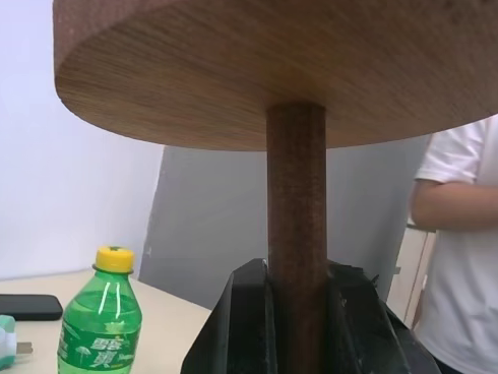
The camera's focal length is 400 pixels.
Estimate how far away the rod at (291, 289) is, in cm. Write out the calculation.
Physical size ≈ 1.0 cm
Edges: (273, 289), (324, 289)
Size in pixels = 324 - 273 = 51 px
Depth = focal length * physical size / size in pixels = 400 * 1.0 / 51 = 7.8 cm
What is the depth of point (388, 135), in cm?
11.0
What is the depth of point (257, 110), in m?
0.088
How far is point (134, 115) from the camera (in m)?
0.095
